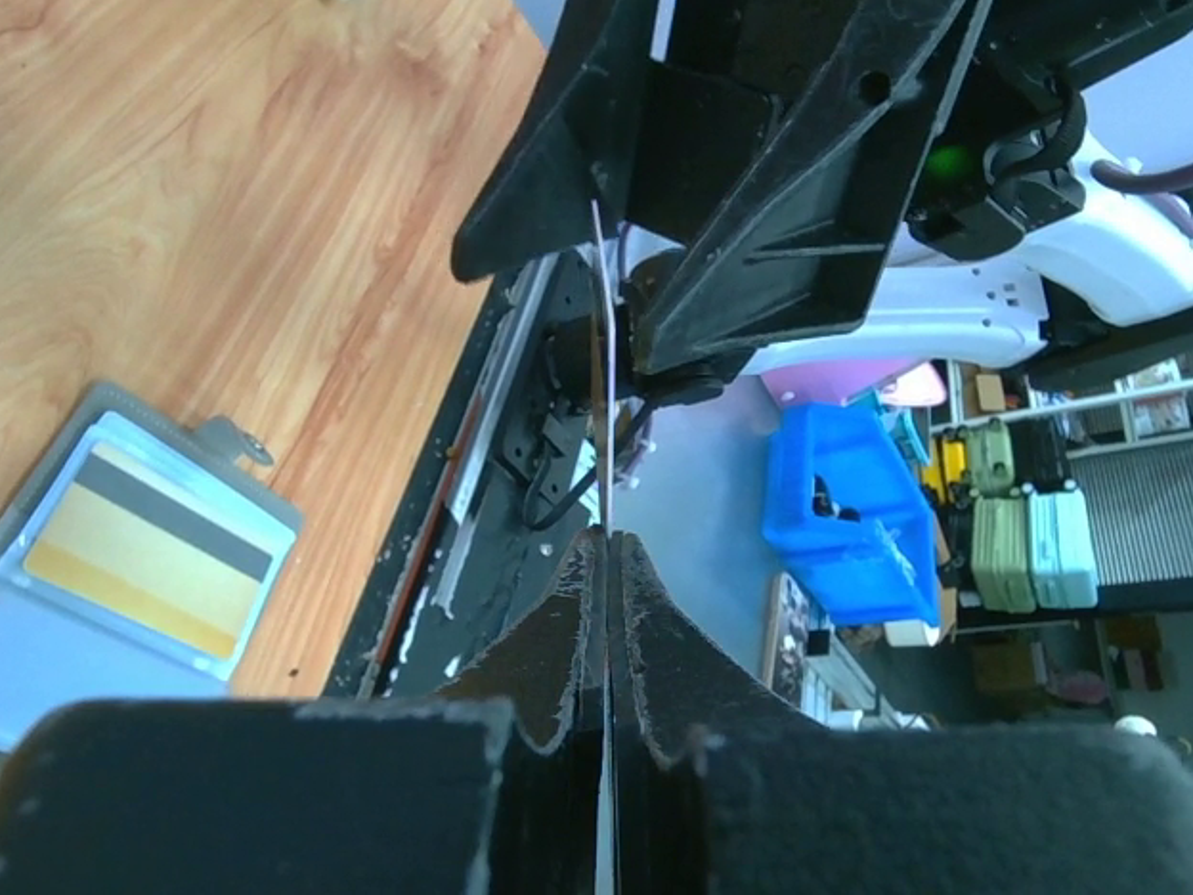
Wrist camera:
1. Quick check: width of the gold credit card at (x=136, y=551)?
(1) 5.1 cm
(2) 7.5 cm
1
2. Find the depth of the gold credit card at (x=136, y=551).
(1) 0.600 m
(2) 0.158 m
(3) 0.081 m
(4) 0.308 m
4
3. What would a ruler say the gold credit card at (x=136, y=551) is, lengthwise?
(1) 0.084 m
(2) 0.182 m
1
